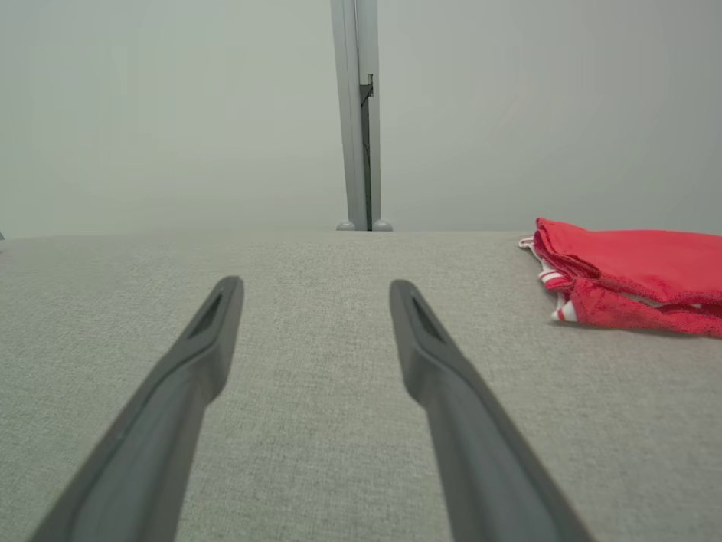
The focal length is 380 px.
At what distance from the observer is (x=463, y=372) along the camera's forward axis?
0.08 m

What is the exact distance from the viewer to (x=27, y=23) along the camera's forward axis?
59.2 cm

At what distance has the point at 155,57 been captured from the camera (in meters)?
0.60

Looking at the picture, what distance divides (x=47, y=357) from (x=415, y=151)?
57.5 cm

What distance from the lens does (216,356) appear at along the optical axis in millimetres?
78

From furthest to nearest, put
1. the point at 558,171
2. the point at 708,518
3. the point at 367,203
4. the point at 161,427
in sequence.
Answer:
1. the point at 367,203
2. the point at 558,171
3. the point at 708,518
4. the point at 161,427

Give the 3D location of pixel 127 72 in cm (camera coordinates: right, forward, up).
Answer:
(-42.1, 62.2, 36.0)

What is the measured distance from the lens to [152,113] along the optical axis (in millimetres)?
658

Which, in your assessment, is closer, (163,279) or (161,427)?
(161,427)

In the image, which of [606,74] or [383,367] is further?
[606,74]

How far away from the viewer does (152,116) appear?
661 mm

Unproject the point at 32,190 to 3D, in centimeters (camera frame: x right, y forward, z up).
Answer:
(-77.8, 78.9, 19.2)

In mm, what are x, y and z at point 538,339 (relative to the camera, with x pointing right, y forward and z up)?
(118, 263, -46)

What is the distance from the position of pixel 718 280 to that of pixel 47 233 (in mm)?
1194

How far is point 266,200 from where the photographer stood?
0.72 meters

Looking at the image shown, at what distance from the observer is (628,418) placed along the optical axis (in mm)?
211

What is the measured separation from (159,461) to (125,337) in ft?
0.88

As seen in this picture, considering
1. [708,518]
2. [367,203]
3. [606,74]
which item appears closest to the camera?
[708,518]

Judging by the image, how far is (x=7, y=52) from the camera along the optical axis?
2.044ft

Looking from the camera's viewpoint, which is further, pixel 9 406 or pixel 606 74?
pixel 606 74

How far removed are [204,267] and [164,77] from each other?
1.529ft

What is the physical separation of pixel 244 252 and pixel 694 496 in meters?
0.37

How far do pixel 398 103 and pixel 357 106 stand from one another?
68mm
